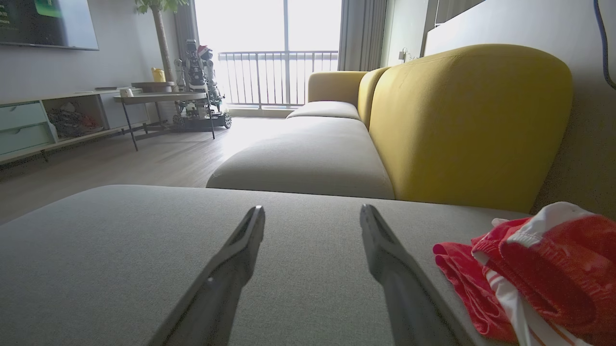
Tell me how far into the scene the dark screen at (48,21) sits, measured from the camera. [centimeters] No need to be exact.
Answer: Approximately 170cm
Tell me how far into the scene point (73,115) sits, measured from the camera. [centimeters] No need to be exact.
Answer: Approximately 188cm
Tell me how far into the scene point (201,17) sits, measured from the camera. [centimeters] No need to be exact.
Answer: Approximately 316cm
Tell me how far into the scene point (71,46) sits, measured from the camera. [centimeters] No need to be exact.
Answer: Approximately 187cm
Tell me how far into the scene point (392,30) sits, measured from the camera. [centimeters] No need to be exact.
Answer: Approximately 223cm
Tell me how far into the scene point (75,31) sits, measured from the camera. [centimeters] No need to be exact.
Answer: Approximately 189cm
